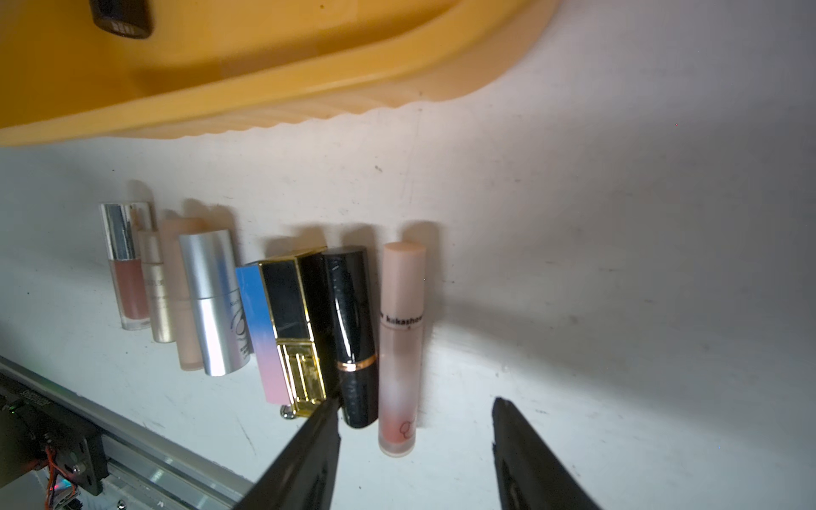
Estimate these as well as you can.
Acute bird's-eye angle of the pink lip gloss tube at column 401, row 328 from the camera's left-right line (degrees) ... 88
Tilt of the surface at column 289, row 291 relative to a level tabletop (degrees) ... 0
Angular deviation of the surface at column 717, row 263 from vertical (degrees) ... 90
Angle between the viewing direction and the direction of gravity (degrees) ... 23
